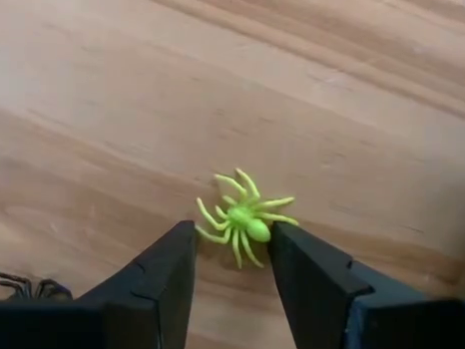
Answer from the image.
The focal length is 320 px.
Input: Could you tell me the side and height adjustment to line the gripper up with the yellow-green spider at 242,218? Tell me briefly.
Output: Translate 0.1 cm right and 0.6 cm up.
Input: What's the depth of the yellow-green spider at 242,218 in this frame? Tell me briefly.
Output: It's about 10.5 cm away.
